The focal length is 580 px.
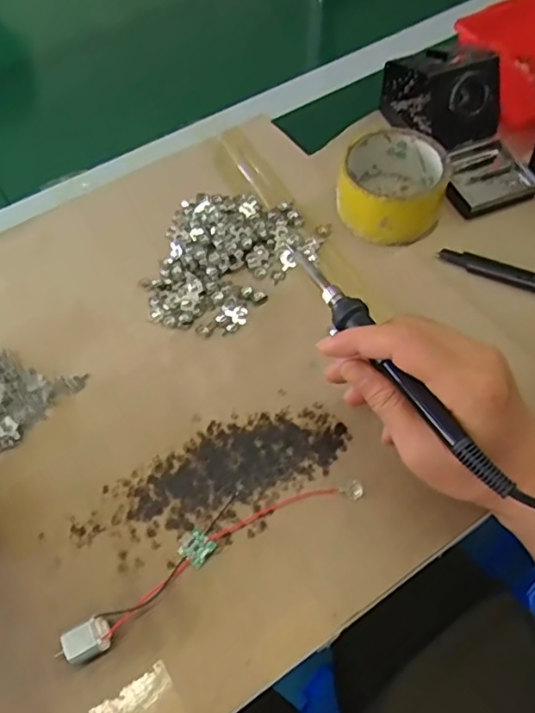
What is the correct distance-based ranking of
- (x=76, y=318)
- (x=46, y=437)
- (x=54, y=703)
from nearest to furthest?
(x=54, y=703), (x=46, y=437), (x=76, y=318)

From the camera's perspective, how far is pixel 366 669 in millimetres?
502

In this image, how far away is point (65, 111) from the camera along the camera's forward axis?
111.3 cm

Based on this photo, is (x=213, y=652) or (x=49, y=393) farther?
(x=49, y=393)

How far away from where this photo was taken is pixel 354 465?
379 mm

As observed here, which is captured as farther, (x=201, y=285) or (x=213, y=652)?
(x=201, y=285)

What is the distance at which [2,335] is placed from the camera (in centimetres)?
43.7

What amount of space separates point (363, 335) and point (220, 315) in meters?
0.15

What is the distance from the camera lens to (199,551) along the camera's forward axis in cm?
35.5

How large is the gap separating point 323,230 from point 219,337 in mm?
133

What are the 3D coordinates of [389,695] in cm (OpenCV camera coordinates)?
(10.3, 28.7, 49.0)

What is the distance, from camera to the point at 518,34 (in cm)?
55.3

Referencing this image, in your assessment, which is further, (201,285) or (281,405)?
(201,285)

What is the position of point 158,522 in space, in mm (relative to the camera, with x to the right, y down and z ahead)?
(-68, 104, 366)

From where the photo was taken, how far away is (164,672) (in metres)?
0.33

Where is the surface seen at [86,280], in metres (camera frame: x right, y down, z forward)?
(-0.142, -0.060, 0.459)

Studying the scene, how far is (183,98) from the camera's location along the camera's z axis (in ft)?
3.30

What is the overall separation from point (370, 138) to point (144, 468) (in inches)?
12.56

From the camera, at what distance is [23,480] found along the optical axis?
15.07 inches

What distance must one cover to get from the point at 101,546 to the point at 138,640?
6.0cm

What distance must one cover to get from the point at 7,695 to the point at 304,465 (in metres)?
0.21

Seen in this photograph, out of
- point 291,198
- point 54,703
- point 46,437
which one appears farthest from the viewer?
point 291,198

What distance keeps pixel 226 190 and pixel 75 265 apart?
146mm
